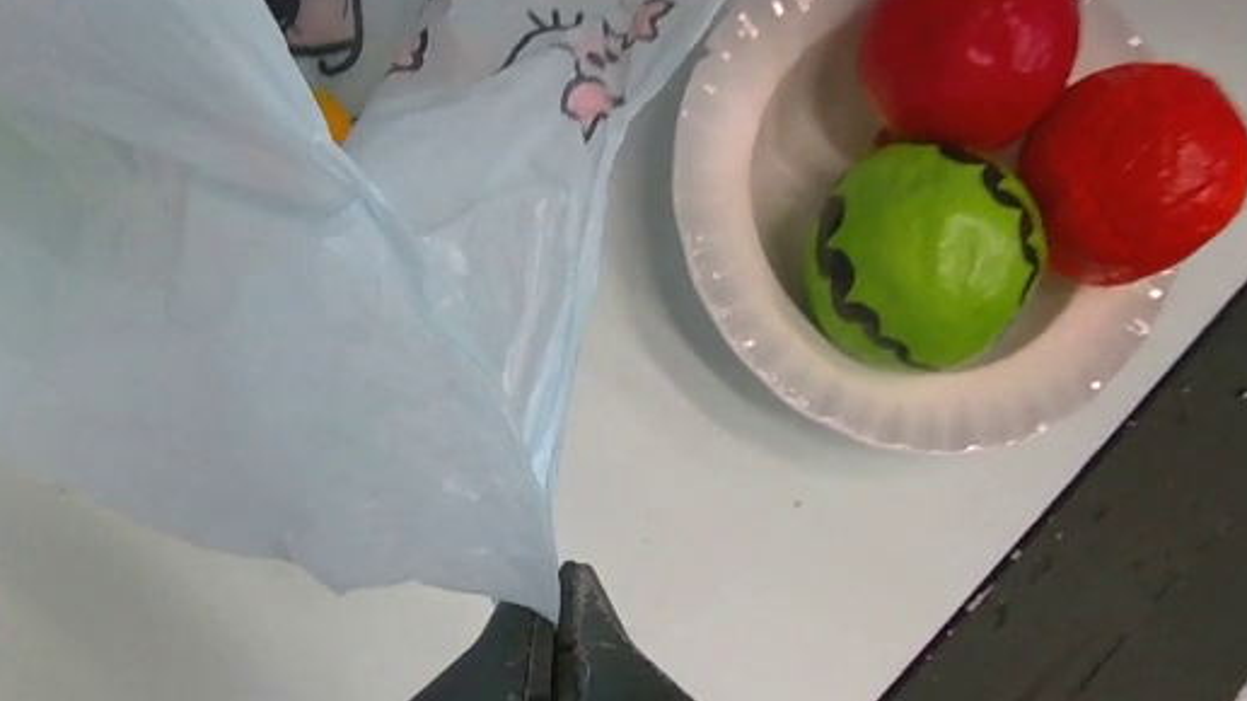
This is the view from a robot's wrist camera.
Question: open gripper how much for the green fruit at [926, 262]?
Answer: About 2.9 inches

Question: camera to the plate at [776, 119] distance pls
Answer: About 14.7 inches

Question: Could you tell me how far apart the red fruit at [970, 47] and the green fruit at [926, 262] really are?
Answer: About 3.0 inches

